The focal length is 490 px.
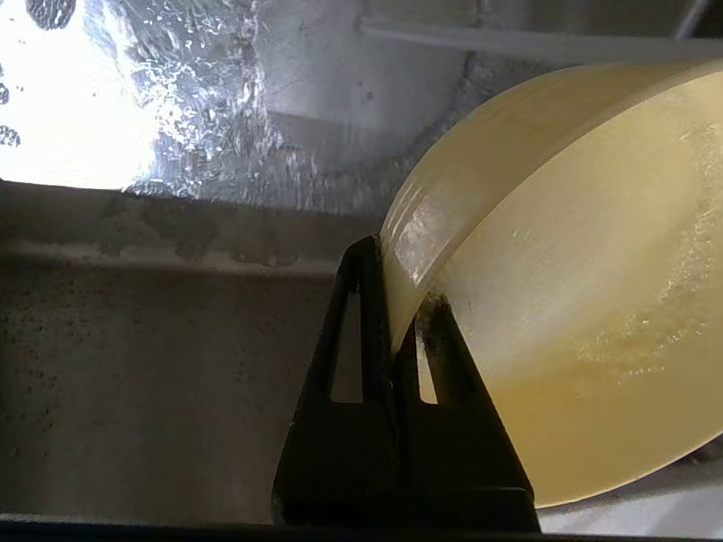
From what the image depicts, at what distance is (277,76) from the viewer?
0.34 metres

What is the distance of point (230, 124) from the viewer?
34.3 centimetres

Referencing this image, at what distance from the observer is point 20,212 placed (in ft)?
1.00

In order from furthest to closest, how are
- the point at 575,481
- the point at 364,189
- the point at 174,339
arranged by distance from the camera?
the point at 364,189, the point at 174,339, the point at 575,481

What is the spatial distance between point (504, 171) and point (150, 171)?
29.7 cm

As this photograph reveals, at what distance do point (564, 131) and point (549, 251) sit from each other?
3.27 inches

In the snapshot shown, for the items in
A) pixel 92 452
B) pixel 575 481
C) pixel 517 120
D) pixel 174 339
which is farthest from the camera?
pixel 174 339

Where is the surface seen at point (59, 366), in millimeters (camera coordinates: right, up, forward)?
(-167, -53, 259)

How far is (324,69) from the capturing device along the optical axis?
1.152ft

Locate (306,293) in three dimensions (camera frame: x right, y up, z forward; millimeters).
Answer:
(-44, -18, 386)

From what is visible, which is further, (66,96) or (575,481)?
(66,96)

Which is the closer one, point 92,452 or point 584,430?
point 584,430

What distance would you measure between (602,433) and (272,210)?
0.29 m

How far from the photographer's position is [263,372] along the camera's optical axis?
307mm

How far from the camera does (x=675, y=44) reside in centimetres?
41.6

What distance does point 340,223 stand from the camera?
41.6 centimetres

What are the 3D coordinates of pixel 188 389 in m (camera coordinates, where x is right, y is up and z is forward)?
(-0.100, -0.069, 0.277)

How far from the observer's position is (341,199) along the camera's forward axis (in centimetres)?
40.9

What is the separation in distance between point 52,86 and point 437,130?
0.28 m

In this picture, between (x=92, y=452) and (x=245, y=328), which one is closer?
(x=92, y=452)

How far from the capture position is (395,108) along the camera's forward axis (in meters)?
0.39

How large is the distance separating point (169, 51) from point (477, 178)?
0.909 ft

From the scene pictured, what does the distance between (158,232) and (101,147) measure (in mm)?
68
